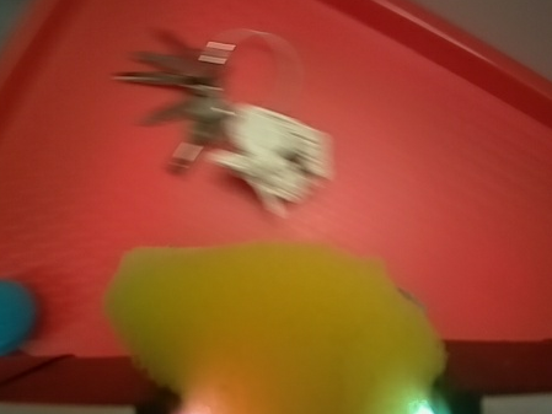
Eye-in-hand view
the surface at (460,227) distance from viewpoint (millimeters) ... 274
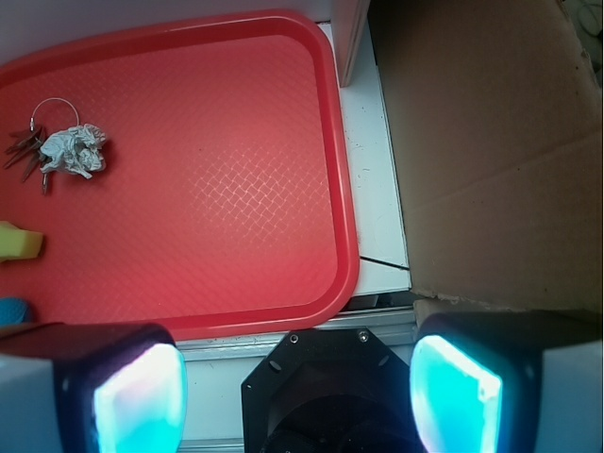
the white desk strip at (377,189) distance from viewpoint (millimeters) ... 305
